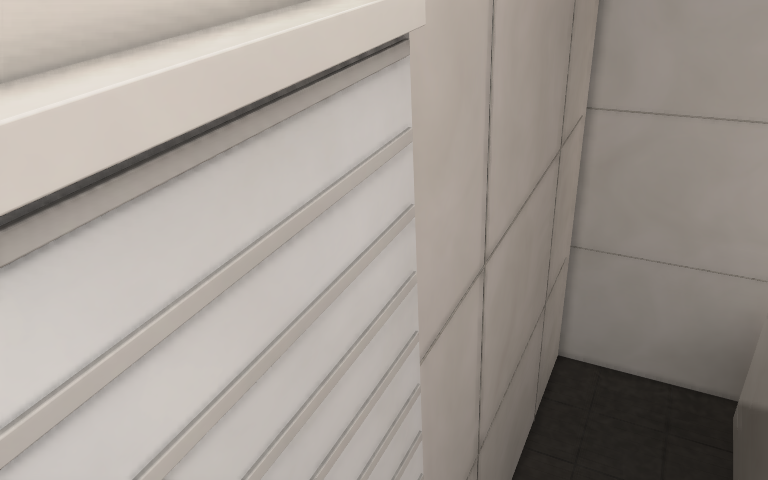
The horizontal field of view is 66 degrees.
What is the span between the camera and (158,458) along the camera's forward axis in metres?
0.41

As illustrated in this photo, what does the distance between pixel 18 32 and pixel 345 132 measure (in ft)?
0.95

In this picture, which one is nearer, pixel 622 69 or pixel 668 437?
pixel 622 69

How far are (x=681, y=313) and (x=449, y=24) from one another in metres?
2.01

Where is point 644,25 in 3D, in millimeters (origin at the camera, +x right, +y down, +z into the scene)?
(885, -728, 1998)

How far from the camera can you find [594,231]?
242.4cm

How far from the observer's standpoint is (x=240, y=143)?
0.43m

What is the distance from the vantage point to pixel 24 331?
0.31 meters

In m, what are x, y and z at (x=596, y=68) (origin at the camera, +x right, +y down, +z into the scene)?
(0.769, -0.621, 2.131)

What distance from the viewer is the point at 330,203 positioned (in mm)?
552

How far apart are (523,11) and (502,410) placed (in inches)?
45.44

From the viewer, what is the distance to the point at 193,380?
1.416 feet

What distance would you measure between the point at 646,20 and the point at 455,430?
1.53m

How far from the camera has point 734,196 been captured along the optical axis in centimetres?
211.8

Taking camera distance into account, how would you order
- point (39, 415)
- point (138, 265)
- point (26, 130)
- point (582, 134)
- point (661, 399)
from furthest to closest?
point (661, 399)
point (582, 134)
point (138, 265)
point (39, 415)
point (26, 130)

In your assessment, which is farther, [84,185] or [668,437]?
[668,437]

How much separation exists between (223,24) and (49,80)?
0.17 m

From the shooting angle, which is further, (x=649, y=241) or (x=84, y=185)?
(x=649, y=241)

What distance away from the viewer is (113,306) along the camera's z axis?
35.5cm

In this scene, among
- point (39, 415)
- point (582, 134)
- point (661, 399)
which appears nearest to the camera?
point (39, 415)

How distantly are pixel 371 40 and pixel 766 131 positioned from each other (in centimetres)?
195.0

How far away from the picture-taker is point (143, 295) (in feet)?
1.23

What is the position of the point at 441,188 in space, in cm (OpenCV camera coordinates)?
(9.5, -8.5, 97.0)
